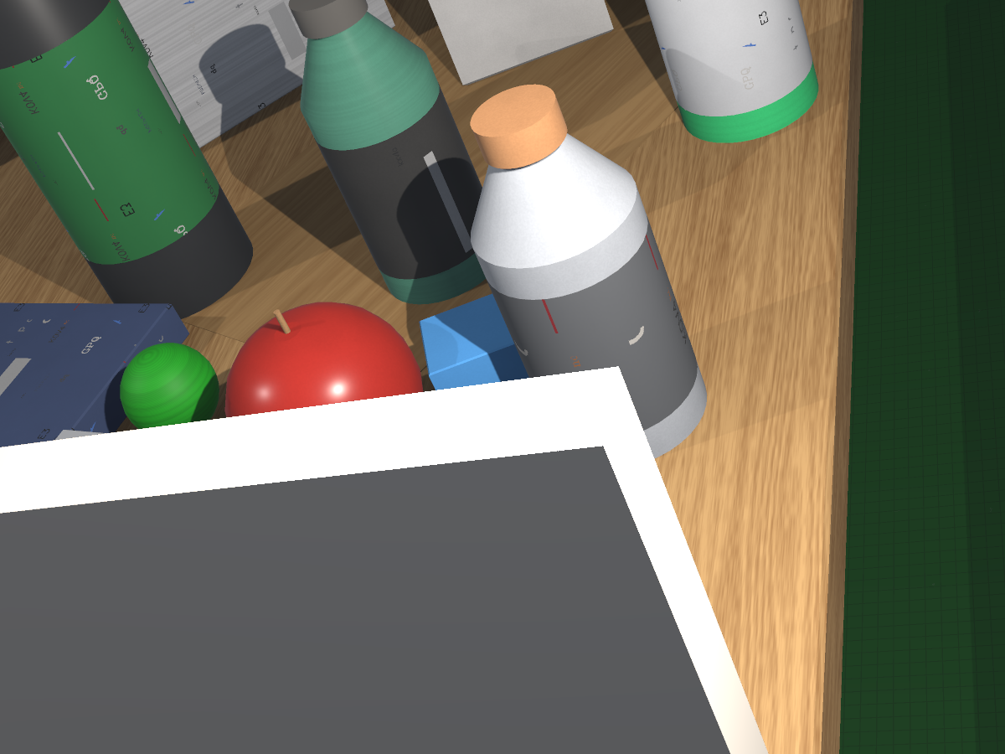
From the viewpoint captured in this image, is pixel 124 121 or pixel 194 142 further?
pixel 194 142

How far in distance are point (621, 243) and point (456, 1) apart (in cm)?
33.3

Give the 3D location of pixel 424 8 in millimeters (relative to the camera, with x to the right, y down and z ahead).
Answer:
(-48, -225, 932)

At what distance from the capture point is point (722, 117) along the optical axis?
701 millimetres

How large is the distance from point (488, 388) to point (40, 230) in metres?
0.663

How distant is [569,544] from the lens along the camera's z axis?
278 mm

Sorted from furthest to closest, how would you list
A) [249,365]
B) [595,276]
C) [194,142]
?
[194,142], [249,365], [595,276]

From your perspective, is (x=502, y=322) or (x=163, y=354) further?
(x=163, y=354)

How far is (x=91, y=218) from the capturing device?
719mm

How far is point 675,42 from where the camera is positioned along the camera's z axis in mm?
686

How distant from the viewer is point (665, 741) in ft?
1.034

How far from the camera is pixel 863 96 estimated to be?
7.681 ft

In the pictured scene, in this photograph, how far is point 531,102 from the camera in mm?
508

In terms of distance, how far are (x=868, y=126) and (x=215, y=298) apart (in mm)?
1703

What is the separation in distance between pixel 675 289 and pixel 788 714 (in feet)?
0.737

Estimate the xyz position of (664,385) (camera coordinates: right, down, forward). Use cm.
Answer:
(5.9, 0.3, 55.5)

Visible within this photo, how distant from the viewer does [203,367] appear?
2.181 ft
